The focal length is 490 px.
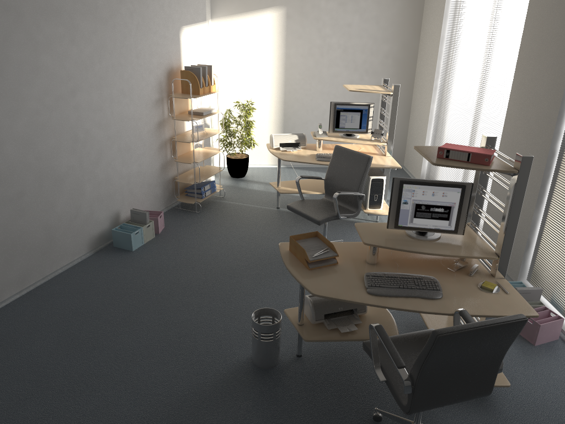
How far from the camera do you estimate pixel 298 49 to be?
7.04 metres

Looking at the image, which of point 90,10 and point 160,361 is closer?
point 160,361

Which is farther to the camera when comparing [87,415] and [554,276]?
[554,276]

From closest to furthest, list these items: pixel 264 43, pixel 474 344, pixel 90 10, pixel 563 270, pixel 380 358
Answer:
1. pixel 474 344
2. pixel 380 358
3. pixel 563 270
4. pixel 90 10
5. pixel 264 43

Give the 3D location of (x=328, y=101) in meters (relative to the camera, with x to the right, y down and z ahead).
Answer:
(0.68, -1.66, 7.36)

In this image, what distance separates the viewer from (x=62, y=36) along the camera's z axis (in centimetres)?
414

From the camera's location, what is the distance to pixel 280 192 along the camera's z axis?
587cm

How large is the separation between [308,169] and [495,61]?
3.15 meters

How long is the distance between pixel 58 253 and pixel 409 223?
3.18 m

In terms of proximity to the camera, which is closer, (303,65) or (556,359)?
(556,359)

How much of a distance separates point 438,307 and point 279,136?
353cm

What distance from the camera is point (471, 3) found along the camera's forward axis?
5.59m

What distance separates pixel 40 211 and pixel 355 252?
2745 millimetres

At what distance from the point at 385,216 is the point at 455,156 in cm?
295

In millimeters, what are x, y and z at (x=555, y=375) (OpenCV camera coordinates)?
(1926, 1149, 3448)

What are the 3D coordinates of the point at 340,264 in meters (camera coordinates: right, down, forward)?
(0.40, 0.36, 3.33)

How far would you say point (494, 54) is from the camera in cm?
509

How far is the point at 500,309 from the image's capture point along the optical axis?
2.88 metres

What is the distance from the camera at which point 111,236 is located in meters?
5.16

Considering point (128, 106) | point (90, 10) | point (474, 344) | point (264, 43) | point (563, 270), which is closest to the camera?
point (474, 344)

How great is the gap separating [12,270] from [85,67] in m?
1.88

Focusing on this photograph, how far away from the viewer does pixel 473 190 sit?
3533 millimetres

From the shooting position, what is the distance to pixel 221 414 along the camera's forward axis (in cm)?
304
